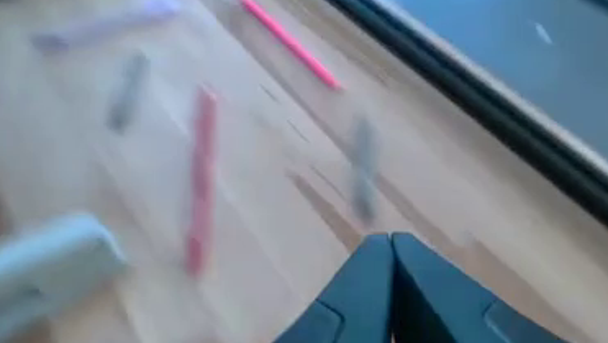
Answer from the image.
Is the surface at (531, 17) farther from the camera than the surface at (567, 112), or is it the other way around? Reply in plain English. The surface at (531, 17) sits farther back.
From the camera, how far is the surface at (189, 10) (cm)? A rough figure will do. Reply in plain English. Around 53 centimeters.
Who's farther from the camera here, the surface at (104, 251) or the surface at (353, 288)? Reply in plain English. The surface at (104, 251), I'd say.
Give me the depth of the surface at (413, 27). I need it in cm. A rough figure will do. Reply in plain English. Approximately 45 centimeters.
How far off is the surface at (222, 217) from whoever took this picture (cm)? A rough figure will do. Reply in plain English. Around 37 centimeters.
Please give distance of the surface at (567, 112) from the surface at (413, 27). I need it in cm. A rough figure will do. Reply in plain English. Looks like 115 centimeters.
